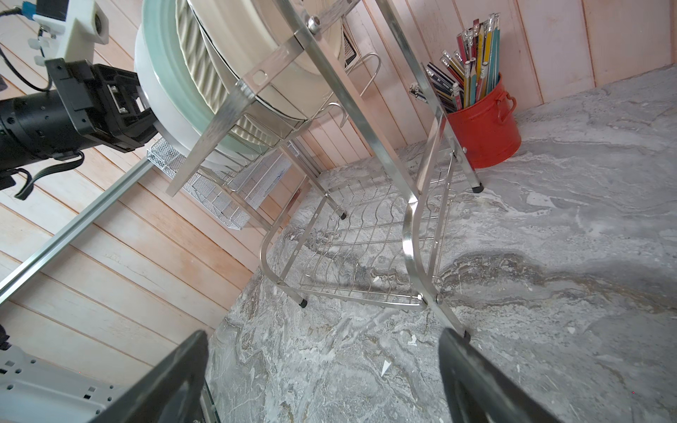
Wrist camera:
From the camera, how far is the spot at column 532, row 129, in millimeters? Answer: 400 mm
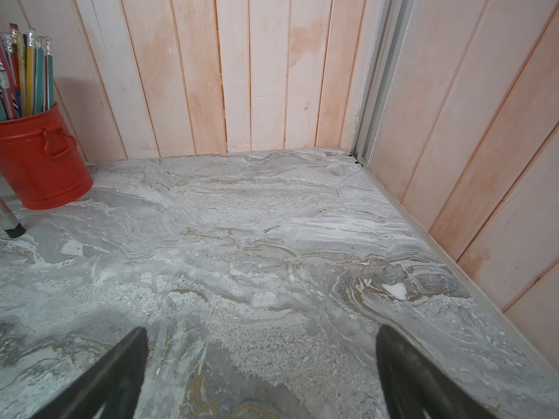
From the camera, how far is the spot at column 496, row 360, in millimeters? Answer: 201 mm
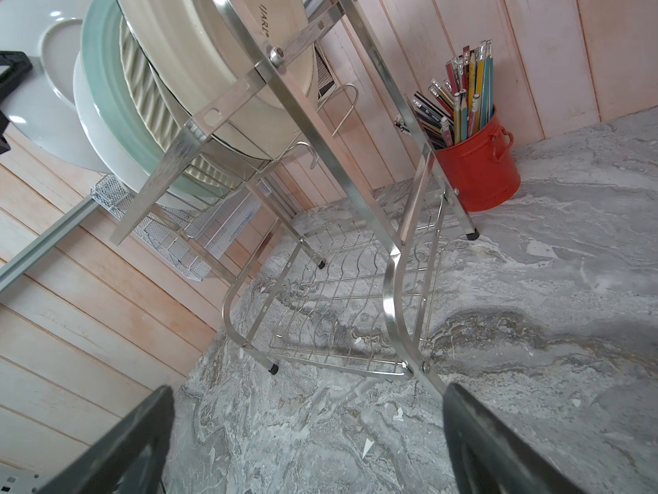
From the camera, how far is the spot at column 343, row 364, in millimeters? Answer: 410 mm
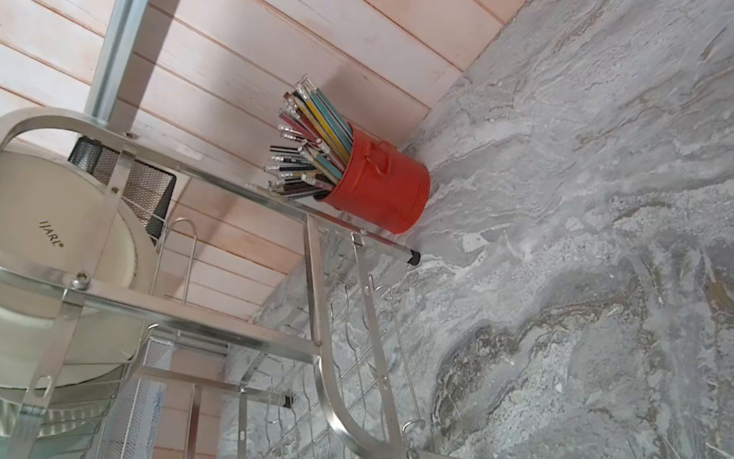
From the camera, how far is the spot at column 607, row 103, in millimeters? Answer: 402 mm
